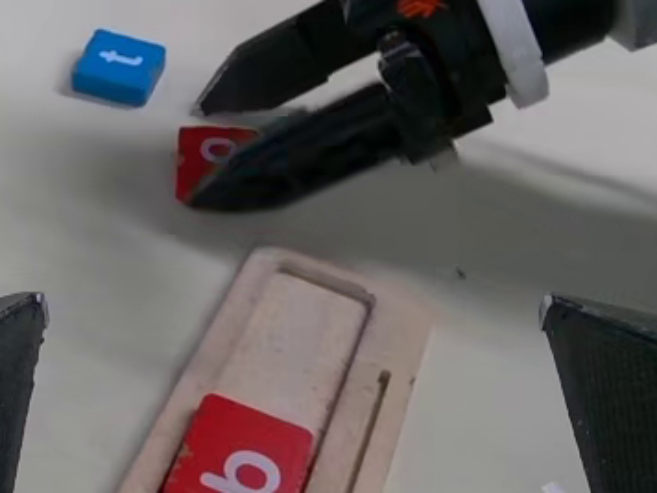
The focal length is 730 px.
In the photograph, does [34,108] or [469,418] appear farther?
[34,108]

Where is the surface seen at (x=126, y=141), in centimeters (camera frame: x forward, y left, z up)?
(25.6, 7.3, 3.8)

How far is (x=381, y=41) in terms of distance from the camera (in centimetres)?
21.8

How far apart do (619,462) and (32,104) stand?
9.22 inches

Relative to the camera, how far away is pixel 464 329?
0.230m

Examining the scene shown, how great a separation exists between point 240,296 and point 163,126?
0.084 meters

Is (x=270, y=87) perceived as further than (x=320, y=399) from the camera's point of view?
Yes

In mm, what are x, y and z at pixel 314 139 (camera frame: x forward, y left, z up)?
(226, 5, 33)

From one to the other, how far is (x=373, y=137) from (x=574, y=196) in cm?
10.0

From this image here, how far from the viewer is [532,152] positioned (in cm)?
29.8

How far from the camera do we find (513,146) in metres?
0.298

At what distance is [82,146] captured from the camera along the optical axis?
0.249m

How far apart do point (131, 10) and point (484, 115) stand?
0.553 feet

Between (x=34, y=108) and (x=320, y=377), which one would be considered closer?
(x=320, y=377)

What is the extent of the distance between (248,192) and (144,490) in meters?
0.103

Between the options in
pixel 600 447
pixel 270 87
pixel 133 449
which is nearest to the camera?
pixel 600 447

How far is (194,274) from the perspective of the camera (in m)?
0.222

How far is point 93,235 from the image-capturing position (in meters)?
0.224

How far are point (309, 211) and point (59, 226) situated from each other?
8.3 centimetres

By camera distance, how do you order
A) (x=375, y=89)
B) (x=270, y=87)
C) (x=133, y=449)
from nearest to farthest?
1. (x=133, y=449)
2. (x=375, y=89)
3. (x=270, y=87)

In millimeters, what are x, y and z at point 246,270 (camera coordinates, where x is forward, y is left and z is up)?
(225, 26, -8)

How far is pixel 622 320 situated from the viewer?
9.1 centimetres

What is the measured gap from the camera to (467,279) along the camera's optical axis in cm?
24.4
